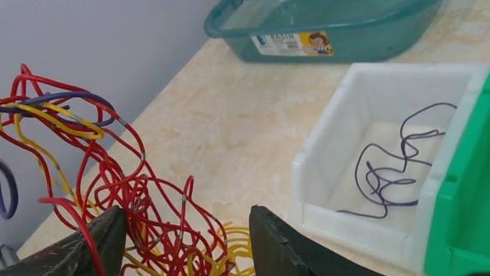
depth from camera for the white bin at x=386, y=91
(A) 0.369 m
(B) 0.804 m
A
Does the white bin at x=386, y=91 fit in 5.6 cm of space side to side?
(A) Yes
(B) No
B
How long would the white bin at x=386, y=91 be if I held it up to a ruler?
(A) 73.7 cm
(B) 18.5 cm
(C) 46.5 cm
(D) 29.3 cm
B
